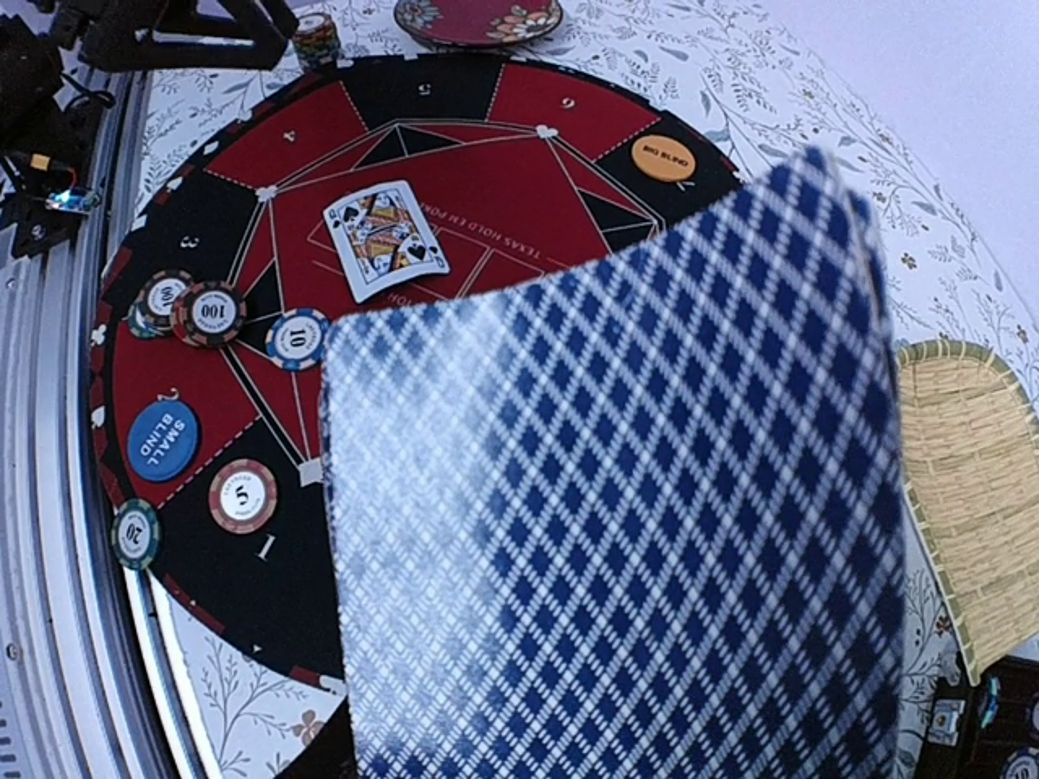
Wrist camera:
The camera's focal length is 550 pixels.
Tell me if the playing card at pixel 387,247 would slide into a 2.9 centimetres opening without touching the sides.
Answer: No.
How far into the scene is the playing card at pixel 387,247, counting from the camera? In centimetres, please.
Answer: Approx. 31.5 centimetres.
